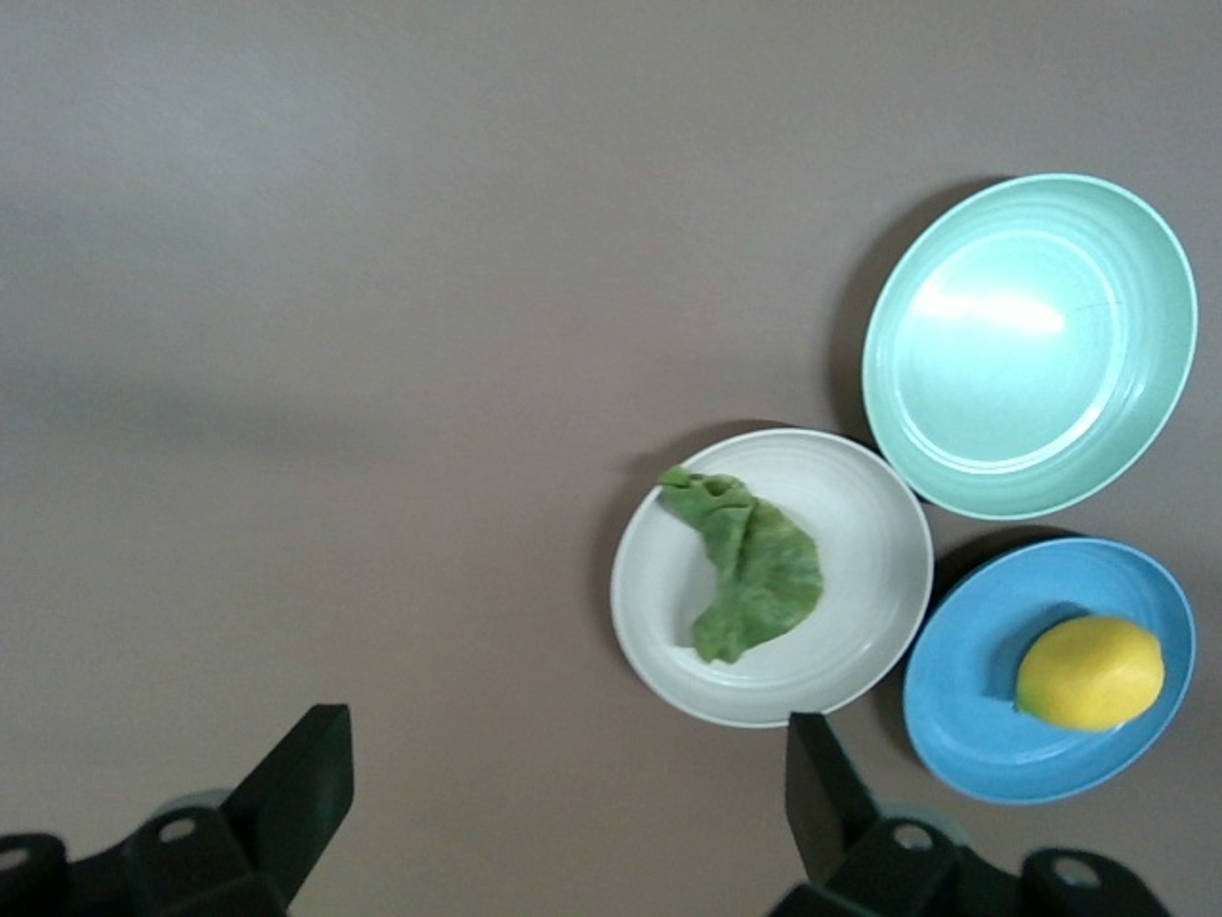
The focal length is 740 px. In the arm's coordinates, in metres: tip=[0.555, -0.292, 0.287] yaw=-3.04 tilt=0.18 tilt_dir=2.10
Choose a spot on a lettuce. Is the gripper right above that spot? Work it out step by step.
Lettuce: at (749, 562)
Where the gripper would land: (563, 452)
Gap right in the image ≈ 0.111 m
Gap up in the image ≈ -0.069 m
Image right, in the arm's axes = (cos(yaw), sin(yaw)) = (cos(-3.04), sin(-3.04)) = (-0.995, -0.101)
Image up, in the arm's axes = (-sin(yaw), cos(yaw)) = (0.101, -0.995)
Move = gap right × image right + gap up × image up = 0.111 × (-0.995, -0.101) + (-0.069) × (0.101, -0.995) = (-0.117, 0.057) m
New position = tip + move = (0.555, -0.292) + (-0.117, 0.057) = (0.438, -0.235) m
Distance to move = √((-0.117)² + 0.057²) = 0.130 m
Lined up (within 0.02 m)? 0.130 ≥ 0.02, so no
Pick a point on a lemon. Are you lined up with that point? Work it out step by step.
Lemon: at (1089, 673)
Where the gripper would land: (563, 452)
Gap right in the image ≈ 0.316 m
Gap up in the image ≈ -0.138 m
Image right, in the arm's axes = (cos(yaw), sin(yaw)) = (cos(-3.04), sin(-3.04)) = (-0.995, -0.101)
Image up, in the arm's axes = (-sin(yaw), cos(yaw)) = (0.101, -0.995)
Move = gap right × image right + gap up × image up = 0.316 × (-0.995, -0.101) + (-0.138) × (0.101, -0.995) = (-0.328, 0.105) m
New position = tip + move = (0.555, -0.292) + (-0.328, 0.105) = (0.227, -0.187) m
Distance to move = √((-0.328)² + 0.105²) = 0.344 m
Lined up (within 0.02 m)? 0.344 ≥ 0.02, so no
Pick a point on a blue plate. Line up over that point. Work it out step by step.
Blue plate: at (965, 717)
Where the gripper would land: (563, 452)
Gap right in the image ≈ 0.267 m
Gap up in the image ≈ -0.194 m
Image right, in the arm's axes = (cos(yaw), sin(yaw)) = (cos(-3.04), sin(-3.04)) = (-0.995, -0.101)
Image up, in the arm's axes = (-sin(yaw), cos(yaw)) = (0.101, -0.995)
Move = gap right × image right + gap up × image up = 0.267 × (-0.995, -0.101) + (-0.194) × (0.101, -0.995) = (-0.285, 0.166) m
New position = tip + move = (0.555, -0.292) + (-0.285, 0.166) = (0.270, -0.126) m
Distance to move = √((-0.285)² + 0.166²) = 0.330 m
Lined up before the move (within 0.02 m)? 0.330 ≥ 0.02, so no
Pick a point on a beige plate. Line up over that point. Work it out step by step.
Beige plate: at (863, 633)
Where the gripper would land: (563, 452)
Gap right in the image ≈ 0.188 m
Gap up in the image ≈ -0.123 m
Image right, in the arm's axes = (cos(yaw), sin(yaw)) = (cos(-3.04), sin(-3.04)) = (-0.995, -0.101)
Image up, in the arm's axes = (-sin(yaw), cos(yaw)) = (0.101, -0.995)
Move = gap right × image right + gap up × image up = 0.188 × (-0.995, -0.101) + (-0.123) × (0.101, -0.995) = (-0.199, 0.103) m
New position = tip + move = (0.555, -0.292) + (-0.199, 0.103) = (0.356, -0.189) m
Distance to move = √((-0.199)² + 0.103²) = 0.224 m
Lined up before the move (within 0.02 m)? 0.224 ≥ 0.02, so no
